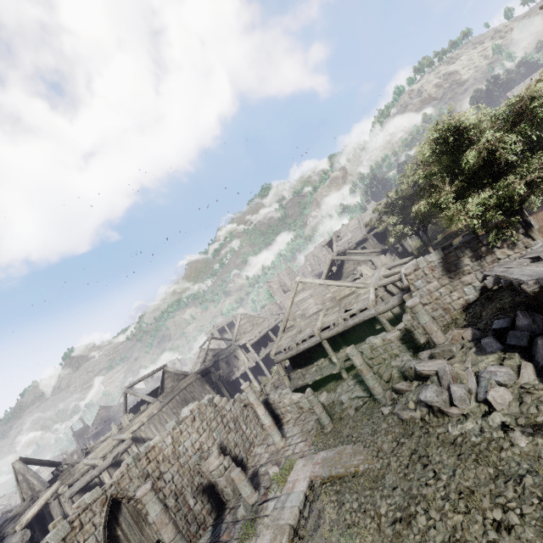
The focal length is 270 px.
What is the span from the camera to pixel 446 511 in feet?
22.7

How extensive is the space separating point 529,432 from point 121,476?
1453 centimetres

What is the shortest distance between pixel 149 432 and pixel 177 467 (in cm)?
1331

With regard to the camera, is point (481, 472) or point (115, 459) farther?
point (115, 459)

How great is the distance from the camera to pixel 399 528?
7426 millimetres

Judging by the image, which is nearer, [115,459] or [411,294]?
[411,294]

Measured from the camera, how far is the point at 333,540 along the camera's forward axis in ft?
27.9

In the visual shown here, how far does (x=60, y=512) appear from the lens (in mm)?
18078

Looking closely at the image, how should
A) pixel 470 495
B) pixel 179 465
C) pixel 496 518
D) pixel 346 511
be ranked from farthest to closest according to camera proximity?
pixel 179 465 → pixel 346 511 → pixel 470 495 → pixel 496 518

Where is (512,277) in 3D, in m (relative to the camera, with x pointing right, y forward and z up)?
(6.52, 7.34, -0.15)

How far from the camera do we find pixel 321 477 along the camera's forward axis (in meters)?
11.0

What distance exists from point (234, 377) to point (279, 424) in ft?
54.3

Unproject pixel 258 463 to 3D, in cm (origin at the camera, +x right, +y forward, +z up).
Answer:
(-75, 1541, -1091)

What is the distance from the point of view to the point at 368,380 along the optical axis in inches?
486

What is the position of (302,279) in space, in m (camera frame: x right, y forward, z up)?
(2.38, 20.83, -0.62)

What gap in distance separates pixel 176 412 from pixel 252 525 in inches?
707

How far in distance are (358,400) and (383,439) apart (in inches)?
131

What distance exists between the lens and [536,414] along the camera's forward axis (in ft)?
23.2

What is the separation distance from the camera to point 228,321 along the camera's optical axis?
199 ft

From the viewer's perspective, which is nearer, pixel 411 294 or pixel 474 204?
pixel 474 204

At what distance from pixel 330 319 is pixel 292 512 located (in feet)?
36.2

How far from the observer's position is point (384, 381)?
1307 cm

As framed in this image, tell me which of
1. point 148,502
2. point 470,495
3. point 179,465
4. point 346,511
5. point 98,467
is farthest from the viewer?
point 98,467
